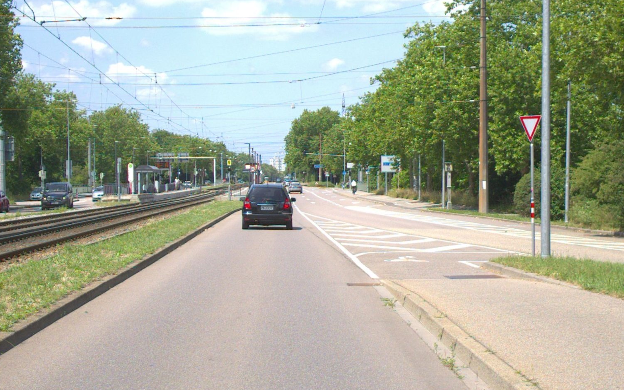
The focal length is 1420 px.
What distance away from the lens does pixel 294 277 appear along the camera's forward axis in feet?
75.1

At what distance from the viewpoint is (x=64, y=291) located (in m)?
16.9

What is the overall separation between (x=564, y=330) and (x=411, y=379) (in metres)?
2.54

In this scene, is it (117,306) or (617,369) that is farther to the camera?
(117,306)

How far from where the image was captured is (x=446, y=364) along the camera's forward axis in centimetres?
1195

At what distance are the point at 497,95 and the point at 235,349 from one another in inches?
2565

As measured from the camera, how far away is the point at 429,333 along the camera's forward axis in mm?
14587

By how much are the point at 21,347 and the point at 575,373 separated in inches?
203

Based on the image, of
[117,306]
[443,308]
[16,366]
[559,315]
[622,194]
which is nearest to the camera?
[16,366]

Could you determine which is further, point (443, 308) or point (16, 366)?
point (443, 308)

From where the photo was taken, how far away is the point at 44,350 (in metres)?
12.7

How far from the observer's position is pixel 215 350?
12.7m

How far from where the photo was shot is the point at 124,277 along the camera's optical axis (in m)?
20.8

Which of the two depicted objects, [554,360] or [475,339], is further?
[475,339]

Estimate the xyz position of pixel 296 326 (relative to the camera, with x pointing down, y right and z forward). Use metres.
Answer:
(1.39, -0.17, 15.11)

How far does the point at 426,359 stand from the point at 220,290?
307 inches

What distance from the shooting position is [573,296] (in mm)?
16461

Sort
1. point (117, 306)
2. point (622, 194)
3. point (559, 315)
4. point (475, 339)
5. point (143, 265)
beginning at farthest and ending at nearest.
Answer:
point (622, 194), point (143, 265), point (117, 306), point (559, 315), point (475, 339)

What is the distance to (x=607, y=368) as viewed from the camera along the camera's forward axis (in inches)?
415

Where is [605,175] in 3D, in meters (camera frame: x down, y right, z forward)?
(-0.76, 11.59, 56.10)

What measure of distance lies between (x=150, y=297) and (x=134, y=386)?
8.25m

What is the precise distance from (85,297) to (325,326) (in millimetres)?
3424

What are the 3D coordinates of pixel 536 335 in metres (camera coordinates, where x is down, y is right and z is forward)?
(1.26, 2.02, 12.78)
